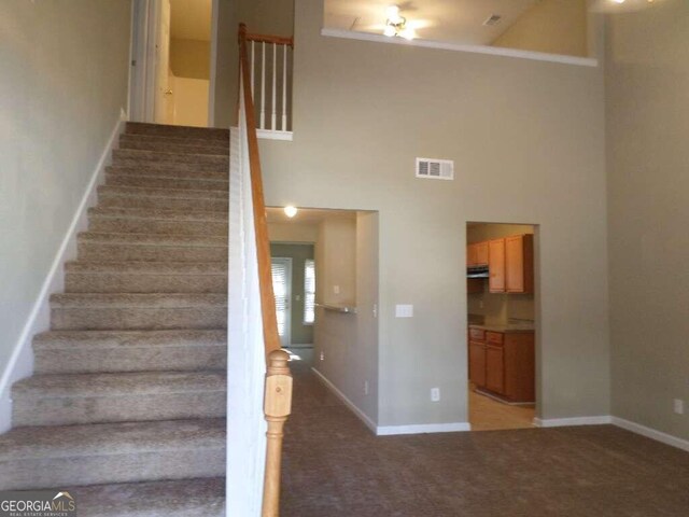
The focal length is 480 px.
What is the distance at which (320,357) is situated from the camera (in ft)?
22.9

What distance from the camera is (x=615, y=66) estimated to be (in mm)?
4805

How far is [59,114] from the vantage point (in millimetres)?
2848

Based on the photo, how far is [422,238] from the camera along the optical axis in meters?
4.51

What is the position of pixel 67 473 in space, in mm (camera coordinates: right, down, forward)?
(-1165, 902, 2020)

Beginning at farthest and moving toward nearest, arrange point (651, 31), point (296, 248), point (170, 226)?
point (296, 248)
point (651, 31)
point (170, 226)

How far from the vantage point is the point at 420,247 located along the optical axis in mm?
4504

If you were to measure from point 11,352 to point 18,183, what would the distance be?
2.68ft

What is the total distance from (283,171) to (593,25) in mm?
3562

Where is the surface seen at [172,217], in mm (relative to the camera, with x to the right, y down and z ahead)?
(-1248, -301, 3494)

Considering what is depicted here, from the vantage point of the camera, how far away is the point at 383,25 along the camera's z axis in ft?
21.9

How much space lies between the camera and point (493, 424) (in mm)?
4652

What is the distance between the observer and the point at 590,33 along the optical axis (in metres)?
5.00

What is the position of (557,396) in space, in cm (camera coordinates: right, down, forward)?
(206, 134, 465)

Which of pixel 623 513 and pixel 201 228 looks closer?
pixel 623 513

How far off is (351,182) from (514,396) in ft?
10.5

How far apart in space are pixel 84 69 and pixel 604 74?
15.7ft

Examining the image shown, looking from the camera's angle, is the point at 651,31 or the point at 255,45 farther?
the point at 255,45

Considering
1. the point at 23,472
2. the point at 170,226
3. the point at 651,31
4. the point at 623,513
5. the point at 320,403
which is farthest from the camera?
the point at 320,403

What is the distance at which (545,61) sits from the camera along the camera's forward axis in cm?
484

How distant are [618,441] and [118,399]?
4.02 m

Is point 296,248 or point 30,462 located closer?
point 30,462

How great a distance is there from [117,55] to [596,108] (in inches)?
181
